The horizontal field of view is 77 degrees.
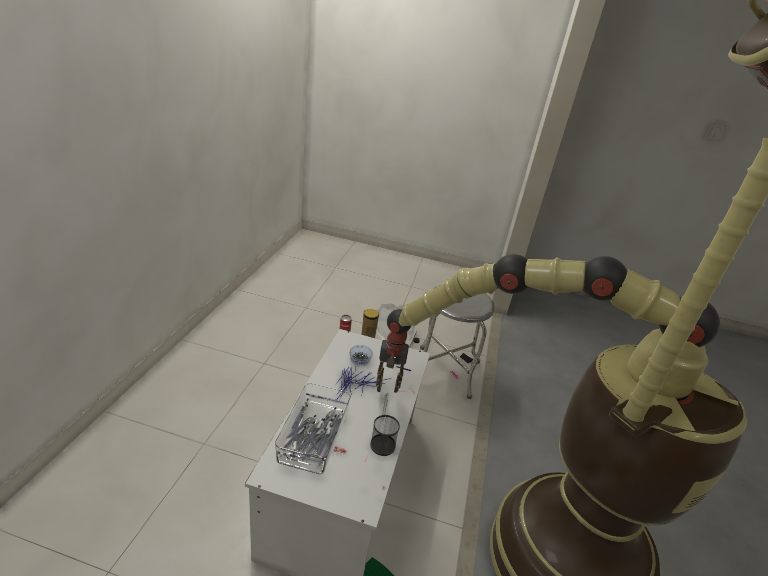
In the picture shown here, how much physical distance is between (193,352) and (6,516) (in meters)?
0.95

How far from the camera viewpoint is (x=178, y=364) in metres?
2.31

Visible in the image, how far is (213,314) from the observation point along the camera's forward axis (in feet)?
8.78

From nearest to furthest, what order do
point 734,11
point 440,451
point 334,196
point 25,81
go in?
point 25,81 → point 440,451 → point 734,11 → point 334,196

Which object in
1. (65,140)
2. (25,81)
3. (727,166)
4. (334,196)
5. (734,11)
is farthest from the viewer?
(334,196)

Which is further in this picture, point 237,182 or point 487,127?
point 487,127

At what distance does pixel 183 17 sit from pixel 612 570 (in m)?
2.46

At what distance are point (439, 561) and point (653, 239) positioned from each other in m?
2.43

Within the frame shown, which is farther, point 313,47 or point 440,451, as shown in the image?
point 313,47

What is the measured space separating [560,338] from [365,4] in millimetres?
2303

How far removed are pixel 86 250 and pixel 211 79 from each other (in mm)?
971

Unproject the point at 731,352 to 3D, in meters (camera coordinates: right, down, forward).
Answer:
(2.160, 0.401, 3.014)

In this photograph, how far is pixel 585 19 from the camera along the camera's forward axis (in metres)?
2.21

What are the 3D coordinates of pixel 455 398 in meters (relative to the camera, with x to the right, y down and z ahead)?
(0.347, 0.537, 2.356)

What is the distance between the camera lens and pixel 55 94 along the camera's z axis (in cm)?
146.2

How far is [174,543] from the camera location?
1604 millimetres

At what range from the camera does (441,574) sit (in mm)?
1628

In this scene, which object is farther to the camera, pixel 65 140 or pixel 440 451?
pixel 440 451

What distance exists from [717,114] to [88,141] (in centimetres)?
305.8

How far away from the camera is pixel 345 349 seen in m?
1.94

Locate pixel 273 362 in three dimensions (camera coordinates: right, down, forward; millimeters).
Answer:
(-549, 370, 2409)

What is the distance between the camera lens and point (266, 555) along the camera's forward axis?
1.54 meters

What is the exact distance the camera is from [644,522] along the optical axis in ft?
4.20
